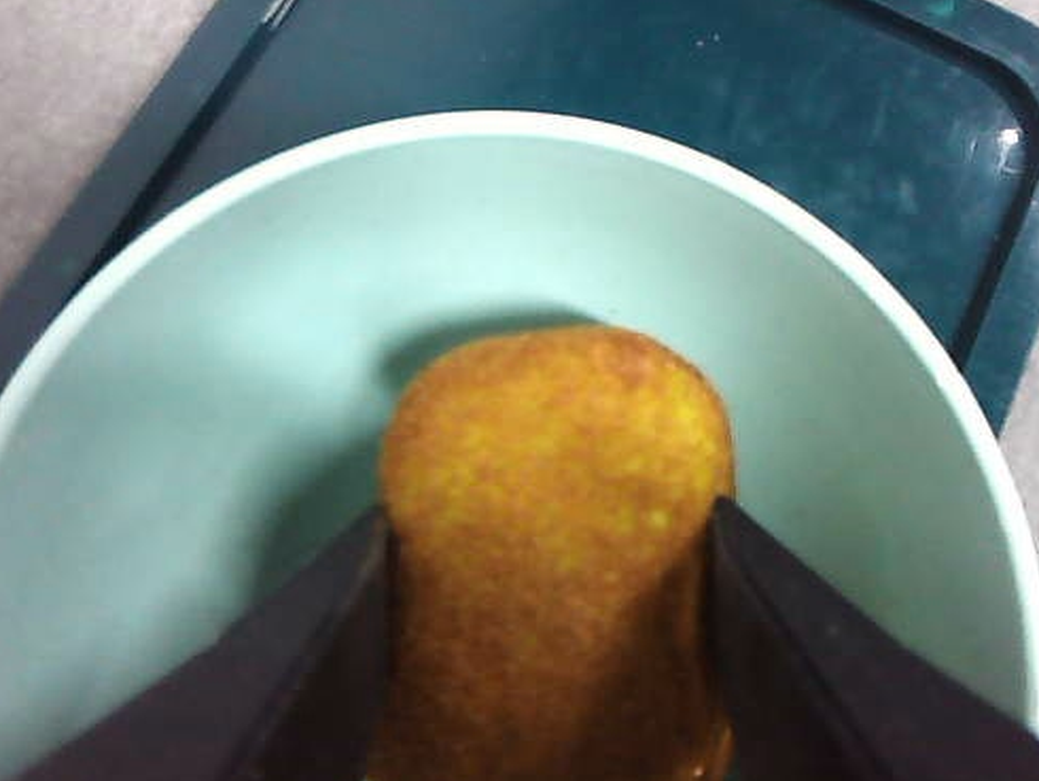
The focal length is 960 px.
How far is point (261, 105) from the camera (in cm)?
18.4
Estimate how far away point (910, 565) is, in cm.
12.3
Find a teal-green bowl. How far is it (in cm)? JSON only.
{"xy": [177, 446], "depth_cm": 13.7}
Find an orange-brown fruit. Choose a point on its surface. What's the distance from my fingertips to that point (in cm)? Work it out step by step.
Where the fingertips would meet: pixel (560, 532), depth ≈ 12.3 cm
Orange-brown fruit: pixel (558, 459), depth ≈ 10.8 cm
Ahead = object depth - fingertip depth = 10.8 - 12.3 = -1.5 cm
Right of the fingertips ≈ 0.0 cm
Down from the fingertips ≈ -1.2 cm
Distance = sqrt(ahead^2 + right^2 + down^2) = sqrt((-1.5)^2 + 0.0^2 + (-1.2)^2) = 1.9 cm
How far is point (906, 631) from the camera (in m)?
0.12
